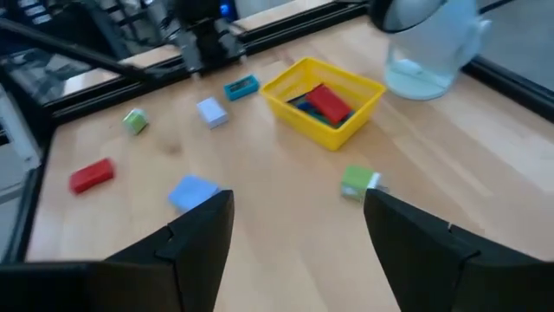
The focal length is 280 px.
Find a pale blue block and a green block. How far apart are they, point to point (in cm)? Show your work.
Pale blue block: at (212, 112), depth ≈ 47.9 cm
Green block: at (360, 178), depth ≈ 33.0 cm
Gap in the image plane ≈ 23.0 cm
Depth gap = 47.9 − 33.0 = 14.9 cm
Straight-line distance = √(gap in the image plane² + depth gap²) = √(23.0² + 14.9²) = 27.4 cm
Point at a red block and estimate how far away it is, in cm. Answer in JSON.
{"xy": [99, 172], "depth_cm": 43.0}
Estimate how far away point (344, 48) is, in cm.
57.4
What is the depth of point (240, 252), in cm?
32.7
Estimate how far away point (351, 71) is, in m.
0.52
